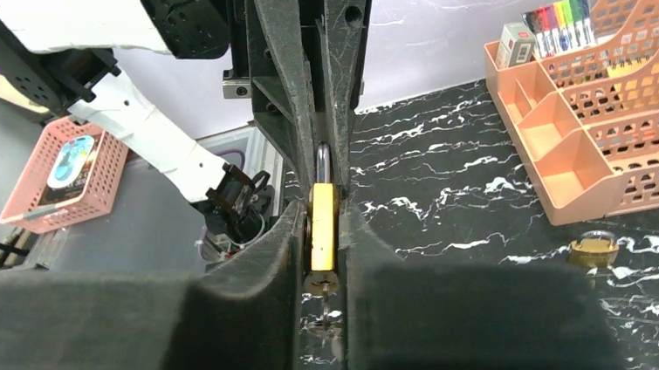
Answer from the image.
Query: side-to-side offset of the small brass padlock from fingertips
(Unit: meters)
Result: 0.297m right
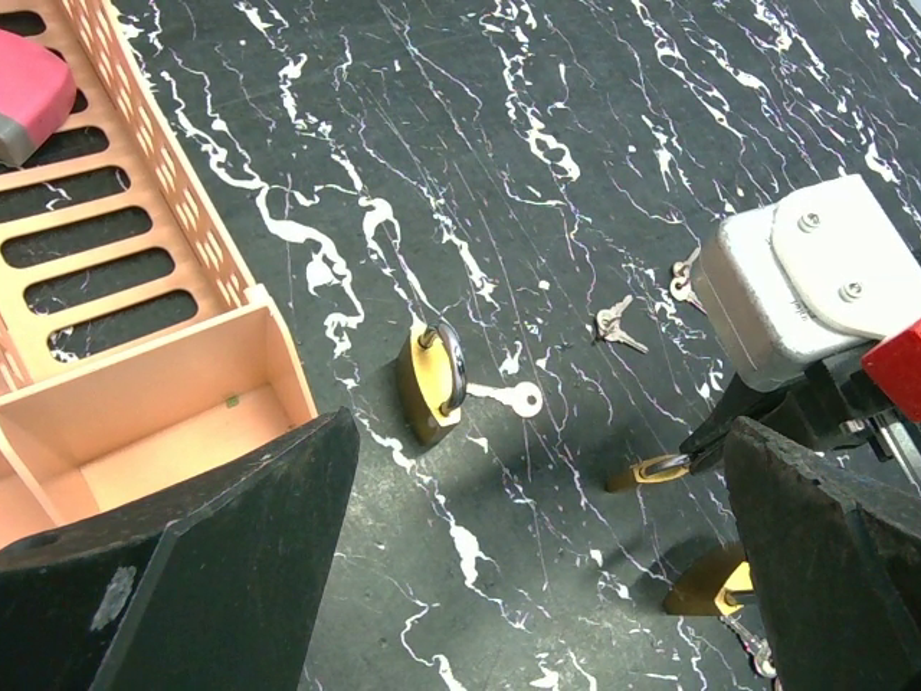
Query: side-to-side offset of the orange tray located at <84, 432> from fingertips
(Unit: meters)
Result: 0.165m left
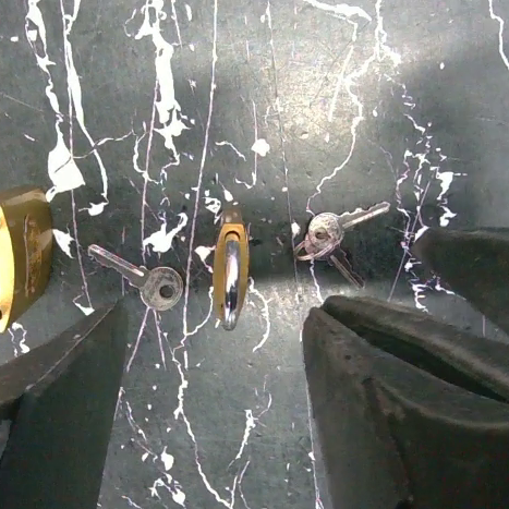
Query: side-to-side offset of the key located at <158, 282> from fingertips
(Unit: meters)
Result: 0.024m left
